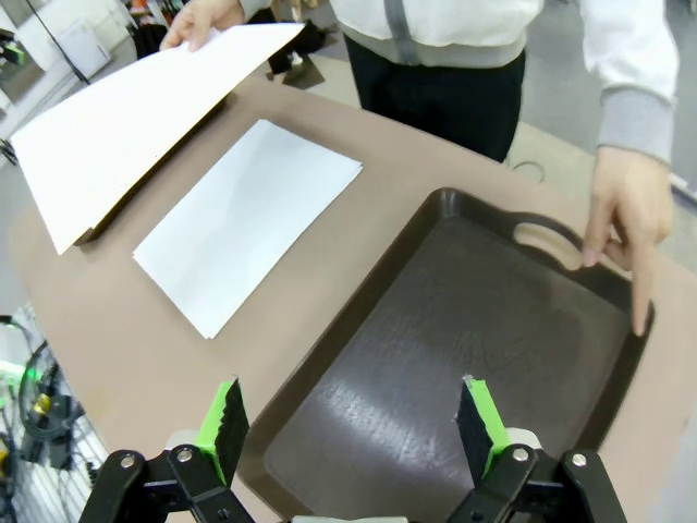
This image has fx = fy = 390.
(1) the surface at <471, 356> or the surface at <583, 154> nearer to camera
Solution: The surface at <471, 356>.
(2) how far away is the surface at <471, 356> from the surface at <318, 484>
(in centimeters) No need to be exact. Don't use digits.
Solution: Twenty centimetres.
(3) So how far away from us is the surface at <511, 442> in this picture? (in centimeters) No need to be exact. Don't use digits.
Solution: Eleven centimetres.
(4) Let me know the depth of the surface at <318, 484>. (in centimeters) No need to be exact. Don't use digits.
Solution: Thirty-four centimetres.
